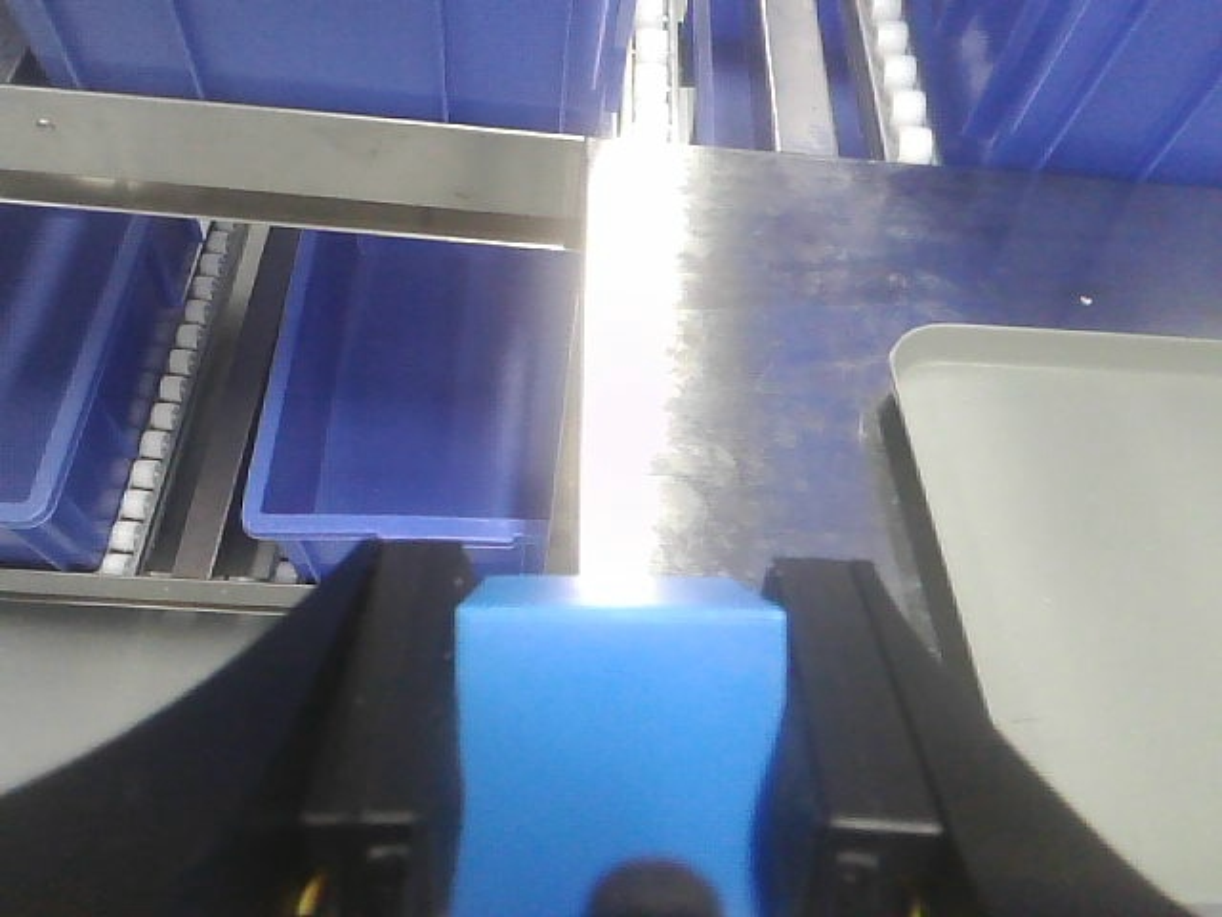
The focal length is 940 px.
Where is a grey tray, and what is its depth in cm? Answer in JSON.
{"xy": [1066, 447], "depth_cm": 40.7}
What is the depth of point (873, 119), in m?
0.652
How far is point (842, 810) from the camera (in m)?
0.074
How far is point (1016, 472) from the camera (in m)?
0.397
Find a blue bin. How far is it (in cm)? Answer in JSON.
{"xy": [104, 339], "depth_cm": 91.9}
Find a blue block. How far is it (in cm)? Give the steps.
Pixel: (621, 715)
Edges: (461, 746), (772, 750)
Apparent span = sqrt((772 - 461)^2 + (750 - 746)^2) = 311 px
Real span: about 2.9 cm
Distance = focal length * real span / apparent span = 940 * 2.9 / 311 = 8.8 cm
